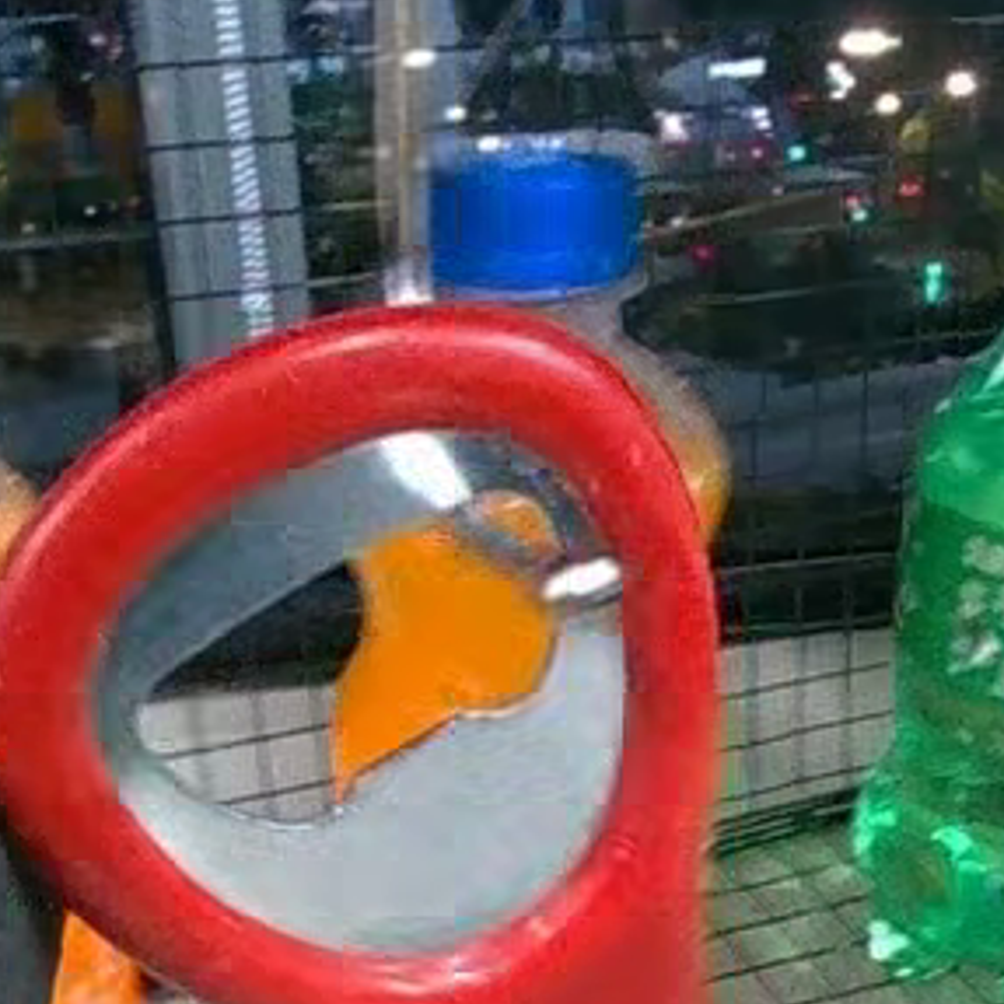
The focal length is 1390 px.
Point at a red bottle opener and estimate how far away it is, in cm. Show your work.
Location: (481, 932)
Edge pixels: (20, 832), (707, 778)
Span in pixels = √((707 − 20)² + (832 − 778)²) = 689 px
True span ≈ 4.3 cm
Distance from the camera = focal length × true span / span in pixels = 1390 × 4.3 / 689 = 8.7 cm
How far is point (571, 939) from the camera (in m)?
0.09
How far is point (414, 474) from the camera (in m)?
0.09
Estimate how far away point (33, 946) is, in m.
0.09
